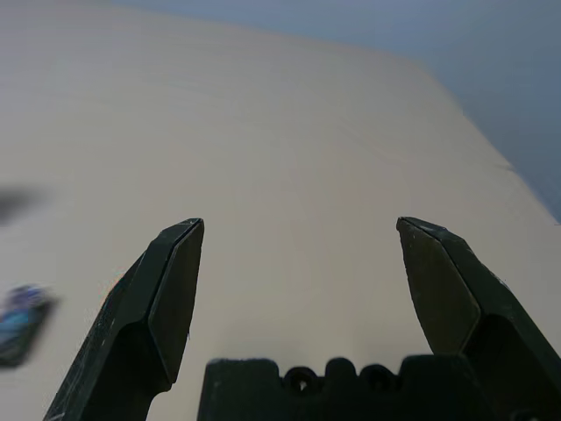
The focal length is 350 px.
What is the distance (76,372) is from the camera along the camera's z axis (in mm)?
63

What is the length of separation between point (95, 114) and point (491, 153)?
490 millimetres

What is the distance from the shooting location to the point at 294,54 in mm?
652

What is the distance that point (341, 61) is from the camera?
670mm

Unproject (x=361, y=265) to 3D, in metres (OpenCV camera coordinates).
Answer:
(0.063, 0.040, 0.251)

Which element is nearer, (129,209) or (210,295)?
(210,295)

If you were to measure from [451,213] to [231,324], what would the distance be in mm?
233

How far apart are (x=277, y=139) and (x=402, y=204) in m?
0.159

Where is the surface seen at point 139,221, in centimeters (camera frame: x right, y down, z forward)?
(-10.2, 0.9, 26.1)

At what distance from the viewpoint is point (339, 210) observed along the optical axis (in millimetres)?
302

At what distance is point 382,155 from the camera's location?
399 millimetres

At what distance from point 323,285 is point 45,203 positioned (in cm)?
21.8

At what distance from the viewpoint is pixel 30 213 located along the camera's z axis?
25.3 cm

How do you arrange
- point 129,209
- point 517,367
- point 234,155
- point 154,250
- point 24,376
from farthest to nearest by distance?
point 234,155, point 129,209, point 24,376, point 154,250, point 517,367

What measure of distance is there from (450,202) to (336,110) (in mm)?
226

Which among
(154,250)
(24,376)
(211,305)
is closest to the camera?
(154,250)

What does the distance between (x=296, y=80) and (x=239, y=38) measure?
0.660 feet

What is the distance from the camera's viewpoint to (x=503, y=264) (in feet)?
0.890

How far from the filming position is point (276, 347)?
191 mm

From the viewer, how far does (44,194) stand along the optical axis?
273 millimetres

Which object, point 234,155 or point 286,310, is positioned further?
point 234,155

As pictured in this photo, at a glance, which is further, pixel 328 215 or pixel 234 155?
pixel 234 155

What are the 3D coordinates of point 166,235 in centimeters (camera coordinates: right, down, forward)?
(-3.1, 0.7, 10.0)
